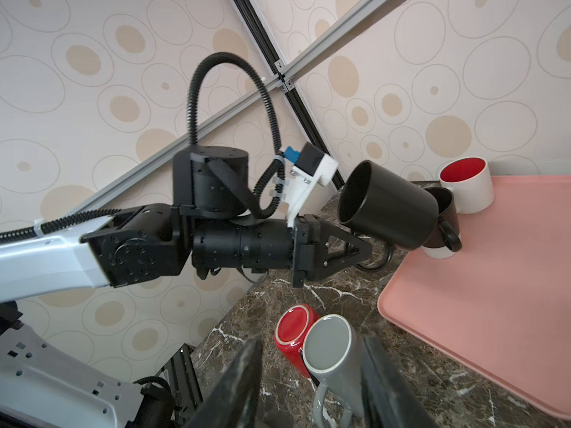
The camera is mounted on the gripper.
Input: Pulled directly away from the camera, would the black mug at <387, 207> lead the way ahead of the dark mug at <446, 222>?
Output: no
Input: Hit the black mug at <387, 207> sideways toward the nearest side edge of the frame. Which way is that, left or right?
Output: right
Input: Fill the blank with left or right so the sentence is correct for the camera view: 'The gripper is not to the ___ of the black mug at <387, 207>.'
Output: right
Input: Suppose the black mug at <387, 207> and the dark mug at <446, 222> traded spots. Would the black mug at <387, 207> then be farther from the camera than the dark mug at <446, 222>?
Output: yes
